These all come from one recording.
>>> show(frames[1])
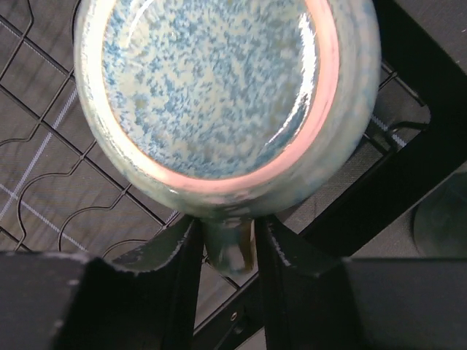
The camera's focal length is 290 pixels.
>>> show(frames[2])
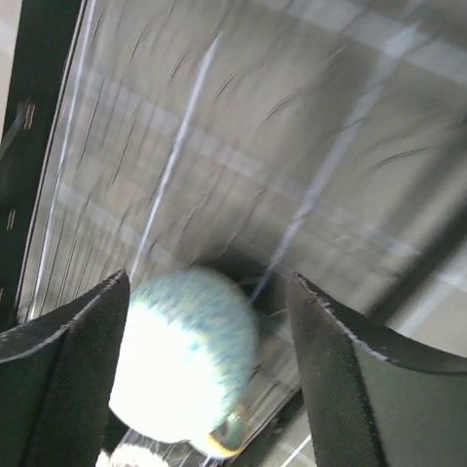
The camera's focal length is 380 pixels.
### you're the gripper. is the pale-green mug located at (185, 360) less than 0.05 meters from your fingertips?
No.

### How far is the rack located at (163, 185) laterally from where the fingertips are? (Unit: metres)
0.041 meters to the left.

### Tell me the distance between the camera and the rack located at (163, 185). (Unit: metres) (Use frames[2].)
0.315 meters.

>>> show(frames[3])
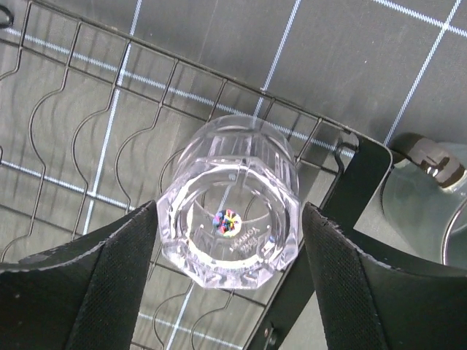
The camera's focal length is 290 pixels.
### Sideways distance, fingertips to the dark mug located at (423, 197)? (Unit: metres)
0.118 meters to the right.

